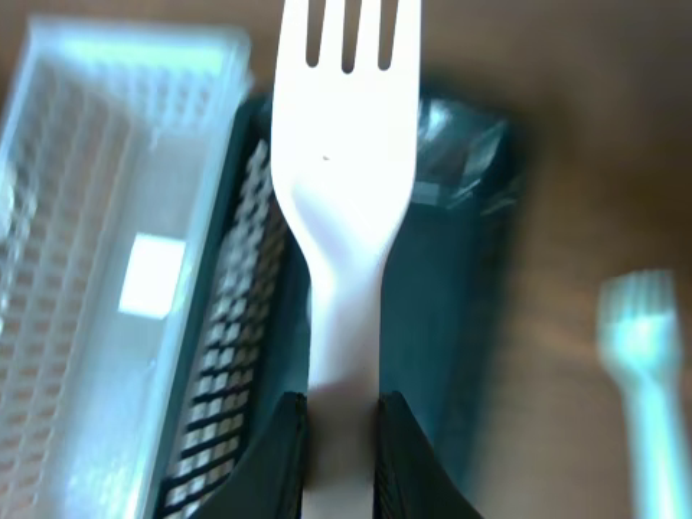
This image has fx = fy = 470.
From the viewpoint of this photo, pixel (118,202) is 30.6 centimetres away.
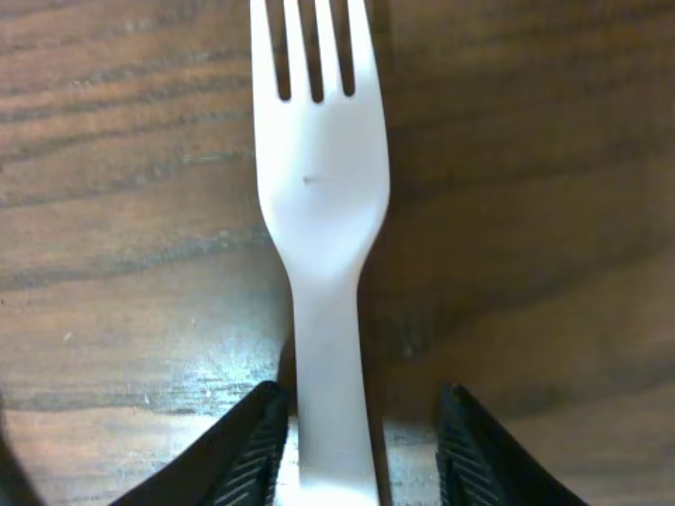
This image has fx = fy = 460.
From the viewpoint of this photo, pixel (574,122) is 8.5 centimetres away.
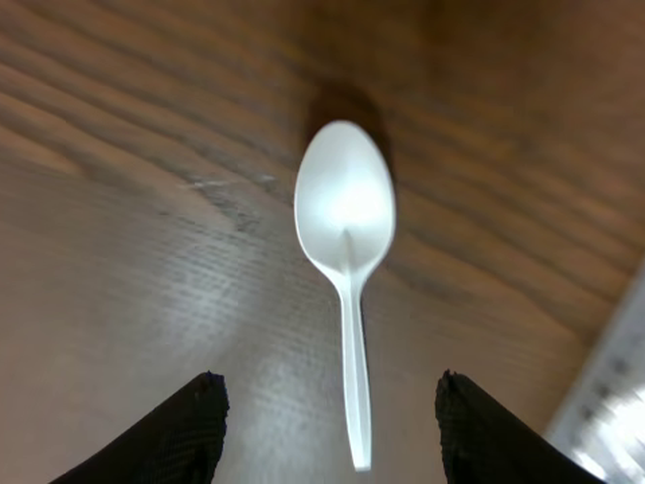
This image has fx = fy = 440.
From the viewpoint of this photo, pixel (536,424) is 21.1 centimetres away.
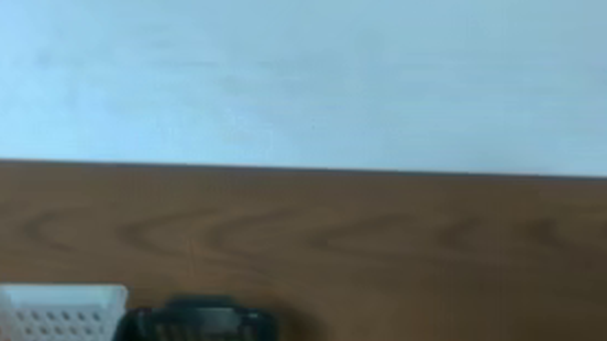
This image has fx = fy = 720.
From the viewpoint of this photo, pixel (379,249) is 71.5 centimetres away.
